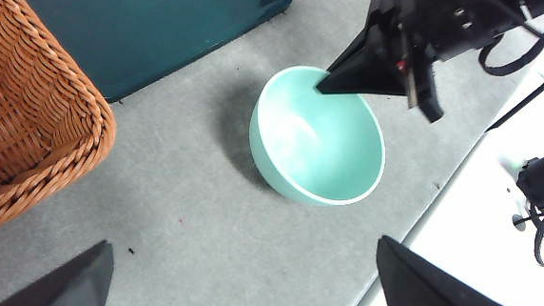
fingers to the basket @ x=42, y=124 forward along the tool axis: 19 centimeters
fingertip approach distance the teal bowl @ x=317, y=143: 29 centimeters
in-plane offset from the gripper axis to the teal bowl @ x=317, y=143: 7 centimeters right, then 7 centimeters down
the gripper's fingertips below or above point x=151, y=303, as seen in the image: above
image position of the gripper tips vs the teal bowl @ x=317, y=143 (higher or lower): lower
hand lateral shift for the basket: 15 centimeters left
